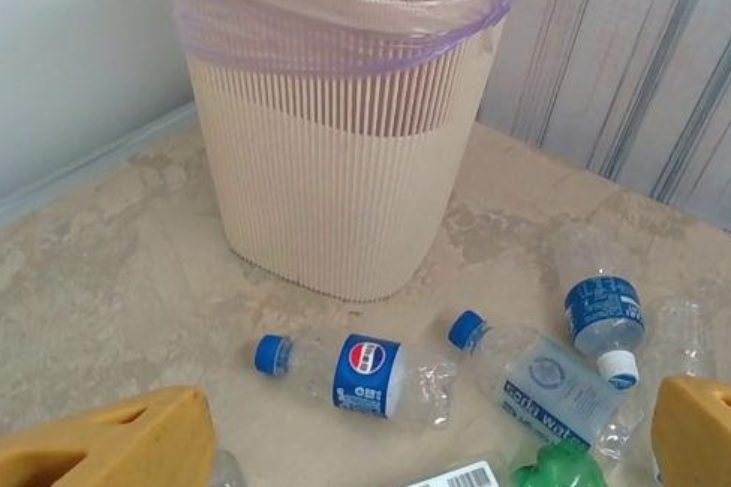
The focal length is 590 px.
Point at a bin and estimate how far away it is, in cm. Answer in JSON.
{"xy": [348, 167], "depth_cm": 43.2}
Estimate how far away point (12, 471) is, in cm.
7.0
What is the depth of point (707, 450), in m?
0.077
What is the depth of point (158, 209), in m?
0.599
